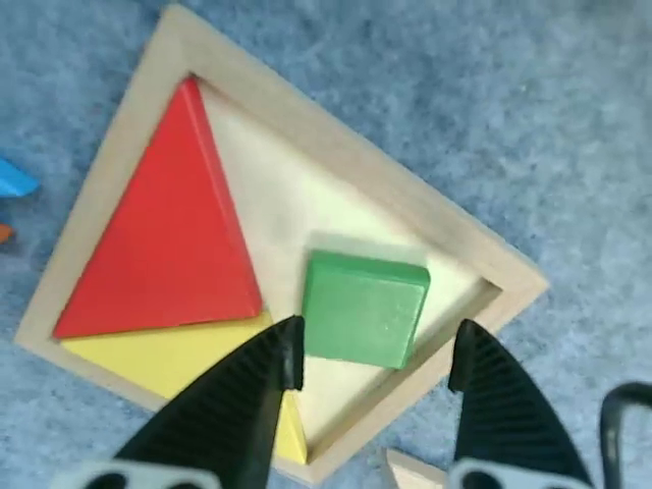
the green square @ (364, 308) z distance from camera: 13.5 cm
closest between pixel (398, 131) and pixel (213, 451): Pixel (213, 451)
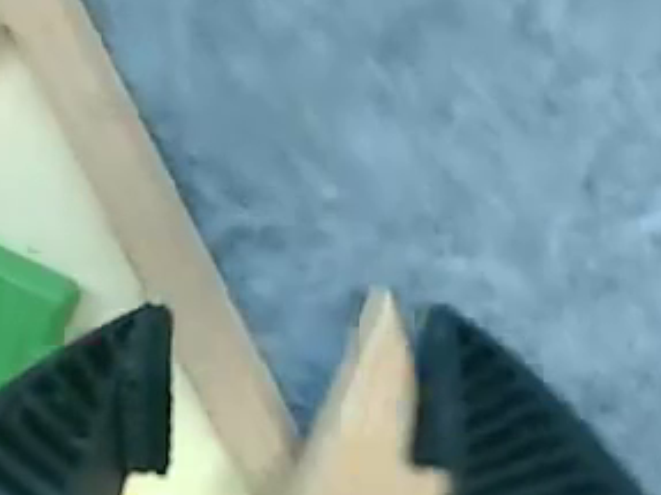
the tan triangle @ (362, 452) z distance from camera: 16.3 cm
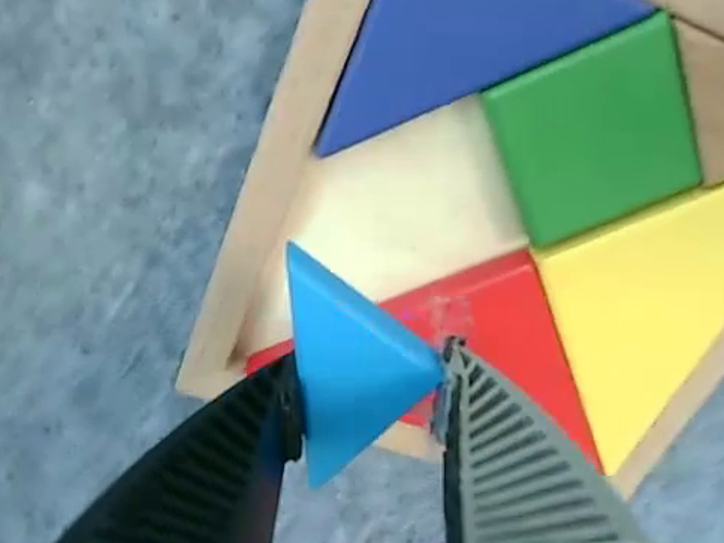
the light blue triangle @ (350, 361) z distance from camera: 11.5 cm
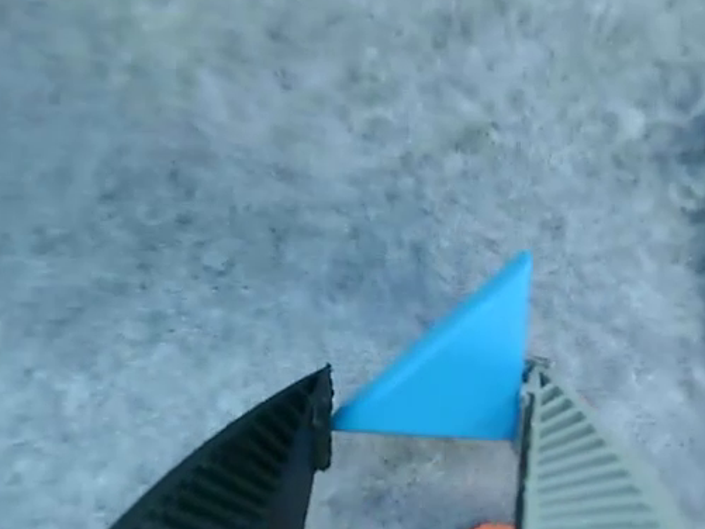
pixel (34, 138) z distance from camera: 13.8 cm
